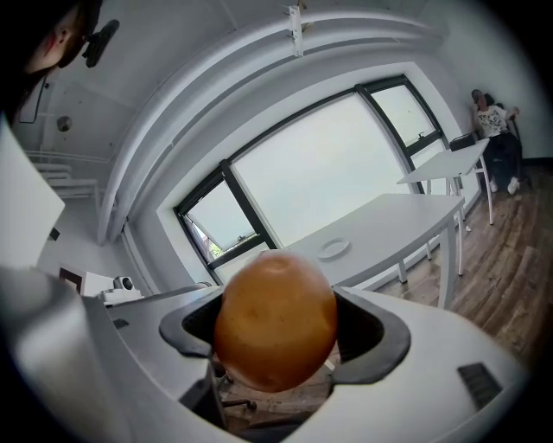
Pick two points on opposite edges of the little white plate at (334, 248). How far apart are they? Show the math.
Physical size ≈ 14.7 cm
Opposite edges: (318, 257), (349, 241)
Apparent size = √((349 − 318)² + (257 − 241)²) = 35 px
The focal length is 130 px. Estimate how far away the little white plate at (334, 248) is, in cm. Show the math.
Distance = focal length × physical size / apparent size = 130 × 14.7 / 35 = 54.6 cm
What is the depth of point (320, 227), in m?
1.272
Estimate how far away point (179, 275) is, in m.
1.250
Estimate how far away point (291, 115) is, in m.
1.063
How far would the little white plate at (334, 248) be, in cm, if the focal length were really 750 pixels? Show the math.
Distance = focal length × physical size / apparent size = 750 × 14.7 / 35 = 315.0 cm
